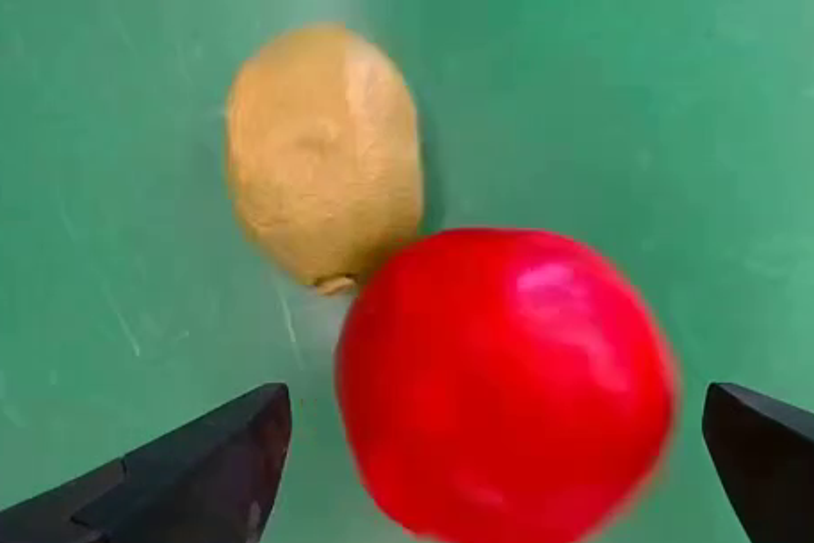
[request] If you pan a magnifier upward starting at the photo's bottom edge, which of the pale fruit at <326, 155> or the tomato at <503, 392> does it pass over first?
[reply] the tomato
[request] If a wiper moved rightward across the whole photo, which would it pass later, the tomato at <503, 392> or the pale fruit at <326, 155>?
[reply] the tomato
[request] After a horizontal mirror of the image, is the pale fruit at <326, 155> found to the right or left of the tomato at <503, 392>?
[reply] right
